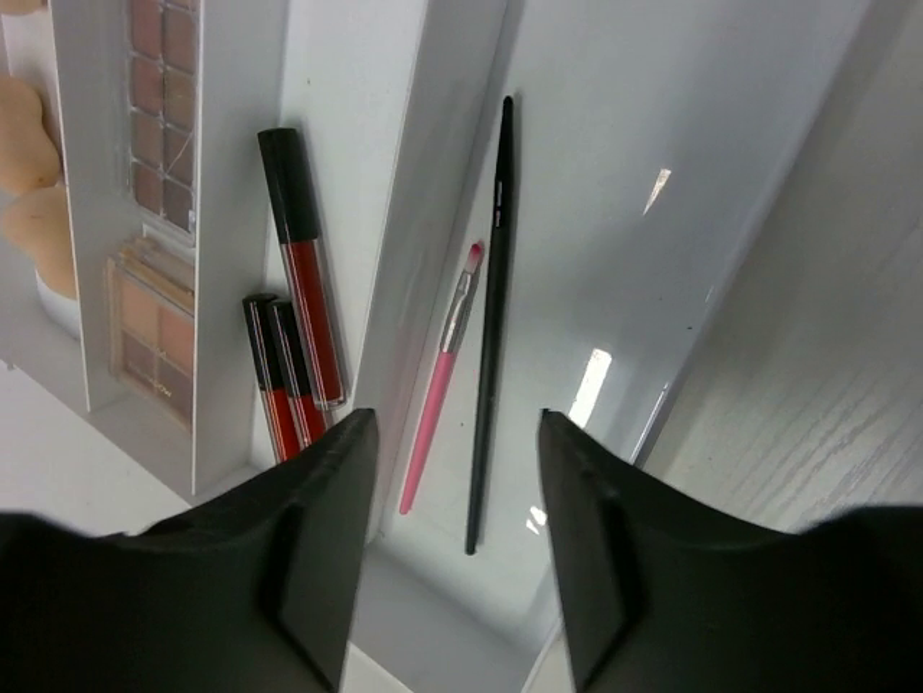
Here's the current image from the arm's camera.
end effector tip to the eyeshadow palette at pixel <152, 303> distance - 16.6 centimeters.
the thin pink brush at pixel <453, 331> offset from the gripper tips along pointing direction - 4.5 centimeters.
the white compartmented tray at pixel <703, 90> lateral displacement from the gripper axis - 5.8 centimeters right.
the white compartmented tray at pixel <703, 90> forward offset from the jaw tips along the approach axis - 5.1 centimeters.
